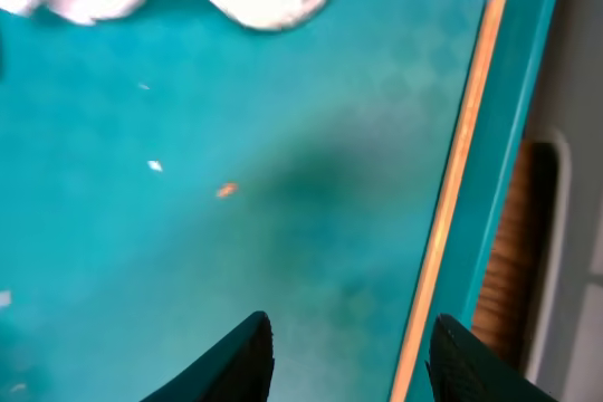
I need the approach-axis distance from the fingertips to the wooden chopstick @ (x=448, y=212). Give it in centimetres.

Something like 7.4 cm.

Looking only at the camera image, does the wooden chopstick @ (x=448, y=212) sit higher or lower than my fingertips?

In the camera image, the wooden chopstick @ (x=448, y=212) appears higher than the fingertips.

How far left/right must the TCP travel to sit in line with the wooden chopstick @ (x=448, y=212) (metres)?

It's 0.044 m right.

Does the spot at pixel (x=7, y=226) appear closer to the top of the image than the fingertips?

Yes.

